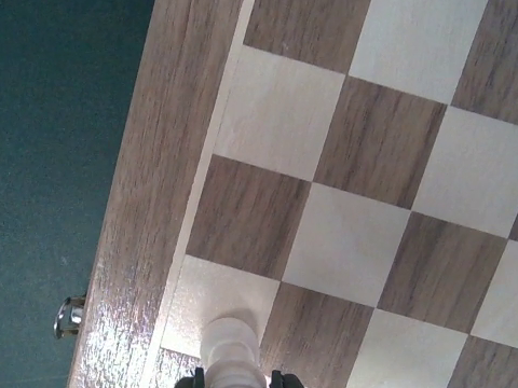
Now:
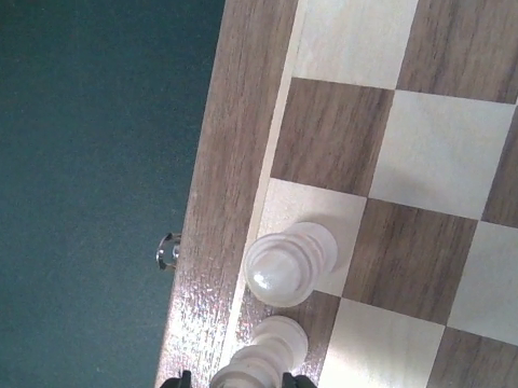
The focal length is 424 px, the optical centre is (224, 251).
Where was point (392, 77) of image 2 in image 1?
[310, 169]
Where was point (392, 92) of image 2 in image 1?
[309, 183]
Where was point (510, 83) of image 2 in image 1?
[408, 191]
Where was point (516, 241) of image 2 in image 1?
[402, 327]
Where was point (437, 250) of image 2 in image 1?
[339, 332]
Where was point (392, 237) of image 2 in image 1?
[300, 319]
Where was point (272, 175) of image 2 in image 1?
[187, 252]
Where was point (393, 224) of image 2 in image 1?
[302, 307]
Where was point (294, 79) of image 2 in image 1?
[214, 156]
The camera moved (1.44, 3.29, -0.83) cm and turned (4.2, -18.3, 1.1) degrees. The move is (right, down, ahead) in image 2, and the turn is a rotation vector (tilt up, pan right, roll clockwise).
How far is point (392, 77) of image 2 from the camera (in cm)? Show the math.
Match in image 1: (310, 169)
Lens distortion: small
Corrected for the turn = (310, 169) rotated by (-4.2, 18.3, -1.1) degrees = (463, 190)
Shift in y = 190 - 77 = 113 px
Pixels from centre = 190 - 251 = -61 px
Depth = (focal length * move down - pixels from centre * move ahead) / shift = (424 * 3.29 - (-61) * (-0.83)) / 113 = (1394.96 - 50.63) / 113 = 1344.33 / 113 = 11.9 cm
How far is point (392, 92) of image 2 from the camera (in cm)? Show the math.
Match in image 1: (309, 183)
Lens distortion: small
Corrected for the turn = (309, 183) rotated by (-4.2, 18.3, -1.1) degrees = (462, 205)
Shift in y = 205 - 92 = 113 px
Pixels from centre = 205 - 251 = -46 px
Depth = (focal length * move down - pixels from centre * move ahead) / shift = (424 * 3.29 - (-46) * (-0.83)) / 113 = (1394.96 - 38.18) / 113 = 1356.78 / 113 = 12.0 cm
